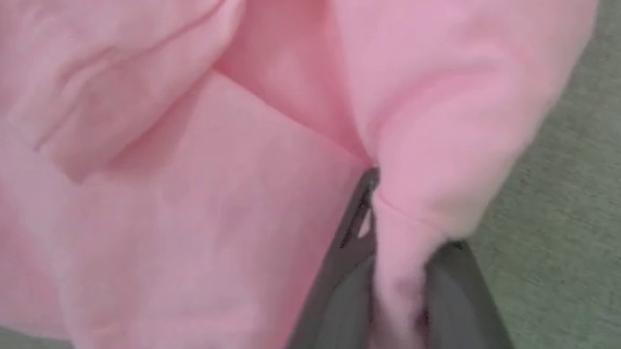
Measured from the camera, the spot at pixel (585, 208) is 0.115 m away.
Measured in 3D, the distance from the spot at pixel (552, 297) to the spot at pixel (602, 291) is 0.015 m.
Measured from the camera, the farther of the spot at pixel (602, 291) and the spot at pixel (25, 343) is the spot at pixel (25, 343).
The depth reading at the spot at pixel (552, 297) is 0.118 m.
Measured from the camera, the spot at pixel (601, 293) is 0.114 m away.
